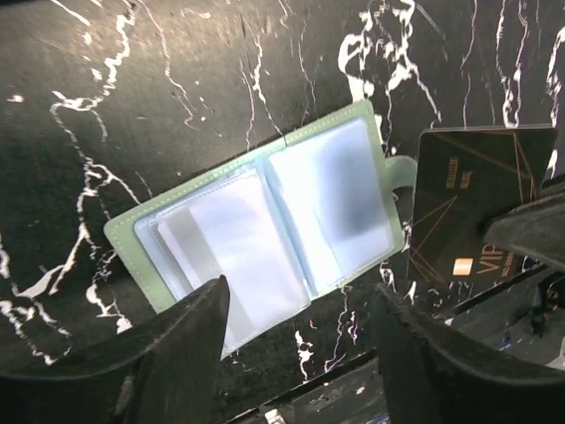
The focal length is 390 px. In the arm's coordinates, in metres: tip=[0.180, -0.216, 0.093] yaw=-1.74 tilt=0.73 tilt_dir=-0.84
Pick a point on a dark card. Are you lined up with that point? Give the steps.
Dark card: at (479, 172)
Going straight down, the gripper lands at: (232, 236)
Gap right in the image ≈ 0.086 m
Gap up in the image ≈ 0.039 m
Image right, in the arm's axes = (cos(yaw), sin(yaw)) = (cos(-1.74), sin(-1.74)) = (-0.168, -0.986)
Image up, in the arm's axes = (-sin(yaw), cos(yaw)) = (0.986, -0.168)
Move = gap right × image right + gap up × image up = 0.086 × (-0.168, -0.986) + 0.039 × (0.986, -0.168) = (0.024, -0.091) m
New position = tip + move = (0.180, -0.216) + (0.024, -0.091) = (0.204, -0.307) m
Distance to move = √(0.024² + (-0.091)²) = 0.094 m
Lined up (within 0.02 m)? 0.094 ≥ 0.02, so no
